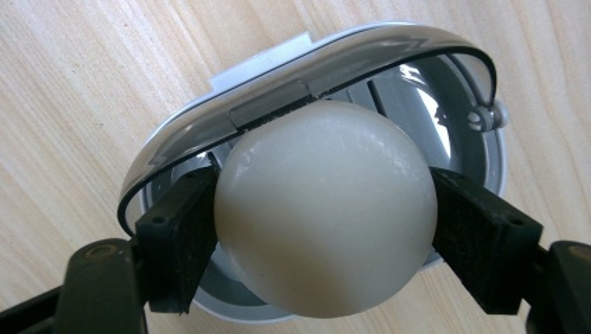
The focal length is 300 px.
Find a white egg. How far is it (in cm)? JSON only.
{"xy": [324, 209], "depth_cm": 7.8}
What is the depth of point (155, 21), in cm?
13.1
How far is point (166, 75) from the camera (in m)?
0.138
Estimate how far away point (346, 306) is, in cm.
8.5
